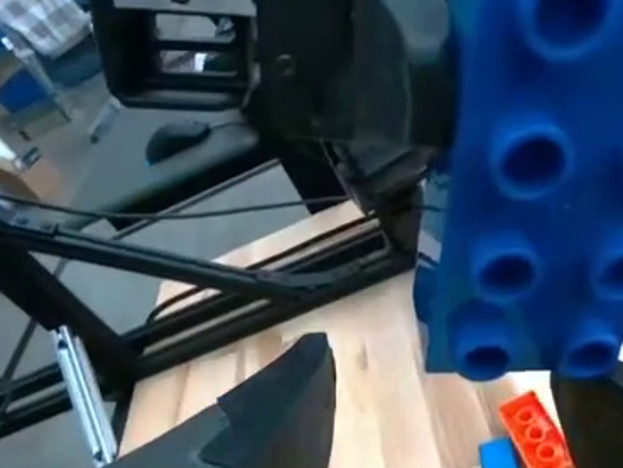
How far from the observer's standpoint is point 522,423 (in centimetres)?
36.7

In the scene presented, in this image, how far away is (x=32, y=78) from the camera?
427.1cm

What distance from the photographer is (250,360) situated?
1.943 ft

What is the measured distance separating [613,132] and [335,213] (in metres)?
0.67

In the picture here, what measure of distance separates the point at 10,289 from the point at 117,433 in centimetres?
17.9

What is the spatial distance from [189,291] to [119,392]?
13.9cm

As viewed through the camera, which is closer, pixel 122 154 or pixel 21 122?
pixel 122 154

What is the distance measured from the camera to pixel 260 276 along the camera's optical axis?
1.914 feet

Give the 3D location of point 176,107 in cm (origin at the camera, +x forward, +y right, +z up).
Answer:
(15.8, -3.5, 3.4)

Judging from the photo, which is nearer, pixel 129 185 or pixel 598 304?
pixel 598 304

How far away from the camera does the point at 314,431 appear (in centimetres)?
8.7

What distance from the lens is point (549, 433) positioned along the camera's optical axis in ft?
1.17

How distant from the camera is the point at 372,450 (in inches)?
17.26

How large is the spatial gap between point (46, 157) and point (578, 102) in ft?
14.84

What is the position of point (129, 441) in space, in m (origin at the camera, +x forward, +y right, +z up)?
(0.585, -0.183, -0.213)

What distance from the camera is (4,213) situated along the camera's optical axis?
0.53m

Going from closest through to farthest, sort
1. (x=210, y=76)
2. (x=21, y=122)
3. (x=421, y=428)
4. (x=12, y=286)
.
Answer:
1. (x=210, y=76)
2. (x=421, y=428)
3. (x=12, y=286)
4. (x=21, y=122)

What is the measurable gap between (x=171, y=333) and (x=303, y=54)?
1.906 feet

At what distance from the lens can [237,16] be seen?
0.461 ft

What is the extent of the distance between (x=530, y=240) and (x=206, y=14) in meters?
0.10

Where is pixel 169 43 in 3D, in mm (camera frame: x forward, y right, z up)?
(154, -36, 50)

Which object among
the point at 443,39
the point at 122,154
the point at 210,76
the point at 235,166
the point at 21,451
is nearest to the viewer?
the point at 443,39

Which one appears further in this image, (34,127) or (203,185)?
(34,127)
